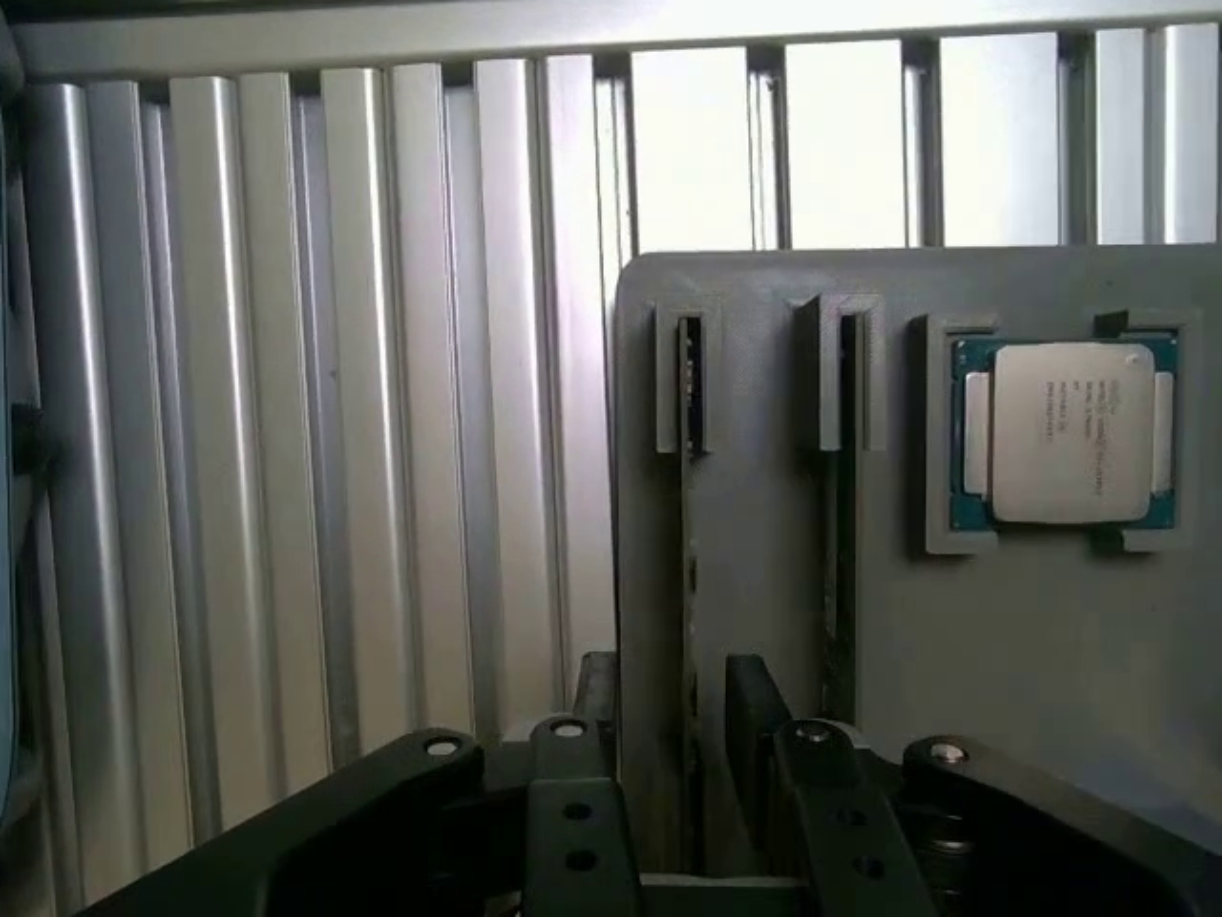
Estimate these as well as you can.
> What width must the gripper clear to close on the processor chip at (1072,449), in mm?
38 millimetres
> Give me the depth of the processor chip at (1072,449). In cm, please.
17.4 centimetres
